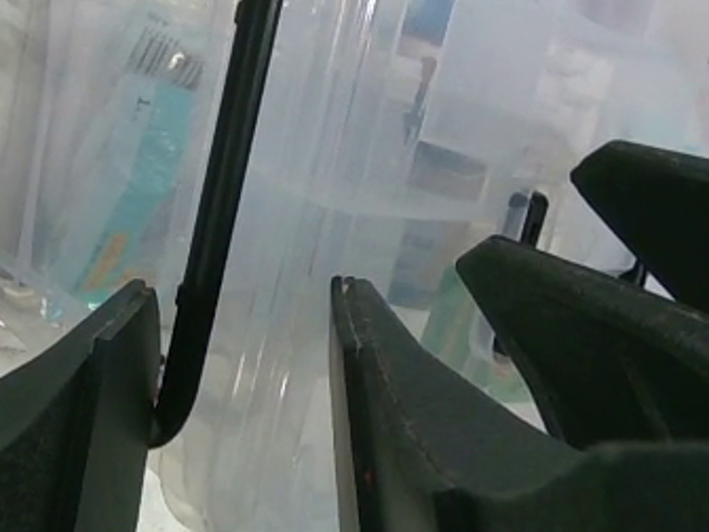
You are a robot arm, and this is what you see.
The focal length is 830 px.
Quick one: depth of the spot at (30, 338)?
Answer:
~257 millimetres
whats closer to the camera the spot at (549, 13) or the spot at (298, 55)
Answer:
The spot at (298, 55)
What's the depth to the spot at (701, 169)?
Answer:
~179 millimetres
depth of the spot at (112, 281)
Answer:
~229 millimetres
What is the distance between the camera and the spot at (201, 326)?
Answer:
~136 millimetres
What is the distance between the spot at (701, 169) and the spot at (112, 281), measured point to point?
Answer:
~152 millimetres
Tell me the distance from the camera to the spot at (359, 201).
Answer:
~148 millimetres
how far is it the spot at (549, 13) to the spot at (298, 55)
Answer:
~66 millimetres
